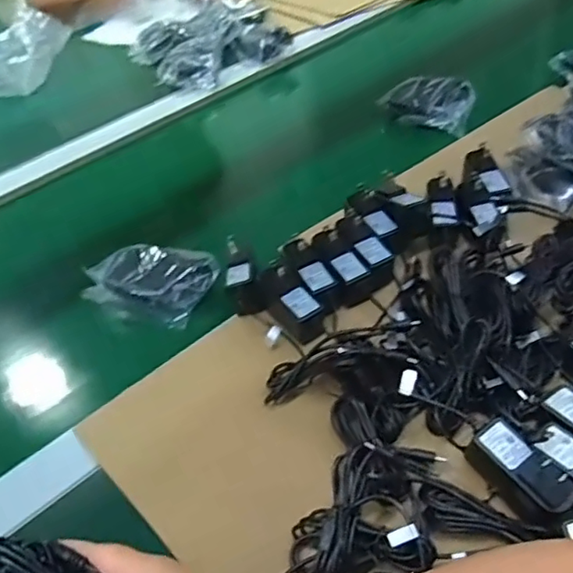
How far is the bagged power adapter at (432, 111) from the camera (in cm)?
78.8
